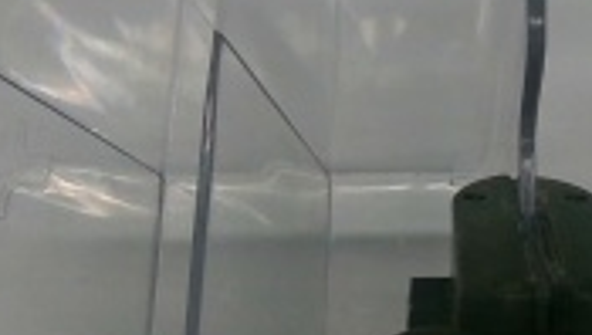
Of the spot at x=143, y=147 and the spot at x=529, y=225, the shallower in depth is the spot at x=529, y=225.
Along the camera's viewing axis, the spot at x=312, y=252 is 207 millimetres out.
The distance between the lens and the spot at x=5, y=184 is 227 millimetres.
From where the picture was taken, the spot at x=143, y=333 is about 221 millimetres away.
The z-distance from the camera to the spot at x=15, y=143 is 227 millimetres.
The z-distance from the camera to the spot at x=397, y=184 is 206 millimetres.
